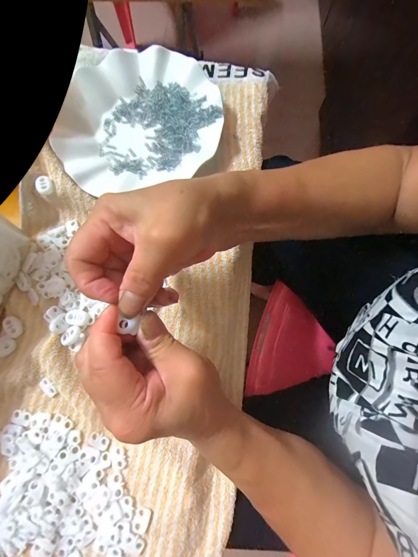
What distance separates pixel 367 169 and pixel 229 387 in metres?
0.25

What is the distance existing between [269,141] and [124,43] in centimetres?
67.3

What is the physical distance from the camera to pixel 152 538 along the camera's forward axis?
0.705 feet

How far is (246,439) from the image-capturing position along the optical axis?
0.626 ft

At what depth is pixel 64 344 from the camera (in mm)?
244

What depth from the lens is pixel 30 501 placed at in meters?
0.22

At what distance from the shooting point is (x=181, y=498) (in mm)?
219

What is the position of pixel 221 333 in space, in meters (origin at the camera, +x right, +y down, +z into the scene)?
(0.012, 0.054, 0.249)

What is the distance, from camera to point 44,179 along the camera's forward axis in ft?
0.85

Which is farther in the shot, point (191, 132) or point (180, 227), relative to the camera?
point (191, 132)

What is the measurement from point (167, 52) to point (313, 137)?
0.87 m

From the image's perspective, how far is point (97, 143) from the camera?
290mm

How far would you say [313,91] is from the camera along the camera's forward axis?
4.236 ft

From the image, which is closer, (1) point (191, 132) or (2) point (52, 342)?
(2) point (52, 342)

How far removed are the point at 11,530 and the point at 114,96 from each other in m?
0.44

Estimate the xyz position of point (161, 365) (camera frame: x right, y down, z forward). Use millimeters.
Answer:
(-31, 57, 165)

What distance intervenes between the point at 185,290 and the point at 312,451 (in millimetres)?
189

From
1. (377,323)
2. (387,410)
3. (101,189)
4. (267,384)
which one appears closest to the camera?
(387,410)

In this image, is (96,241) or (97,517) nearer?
(96,241)

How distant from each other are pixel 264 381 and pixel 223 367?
0.24 m

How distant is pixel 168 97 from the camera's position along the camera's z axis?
0.963 feet

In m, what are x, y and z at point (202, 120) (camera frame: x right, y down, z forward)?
(-0.007, -0.174, 0.277)

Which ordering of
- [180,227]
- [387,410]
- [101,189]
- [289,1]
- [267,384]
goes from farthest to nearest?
[289,1] → [267,384] → [101,189] → [387,410] → [180,227]
